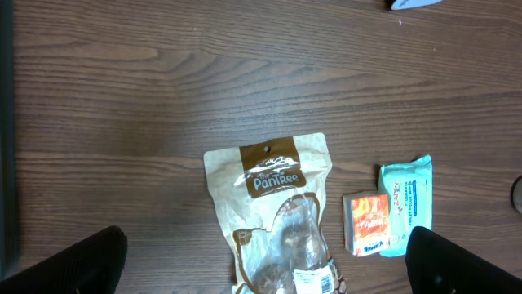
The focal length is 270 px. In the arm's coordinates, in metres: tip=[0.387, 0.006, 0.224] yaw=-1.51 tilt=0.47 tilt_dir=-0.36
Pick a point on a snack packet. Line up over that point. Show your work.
Snack packet: pixel (265, 175)
Spot straight below the gripper: (222, 170)
Gap right in the picture ≈ 0.048 m
Gap up in the picture ≈ -0.006 m
Picture right, in the arm's axes = (cos(yaw), sin(yaw)) = (cos(-1.51), sin(-1.51)) = (0.061, -0.998)
Picture up, in the arm's axes = (-sin(yaw), cos(yaw)) = (0.998, 0.061)
Move = gap right · picture right + gap up · picture up = 0.048 · (0.061, -0.998) + (-0.006) · (0.998, 0.061) = (-0.003, -0.048) m
Goal = tip + move = (0.387, 0.006) + (-0.003, -0.048) = (0.384, -0.042) m
Length of the move = √((-0.003)² + (-0.048)²) = 0.048 m
Lined up before moving (within 0.02 m)? 0.048 ≥ 0.02, so no
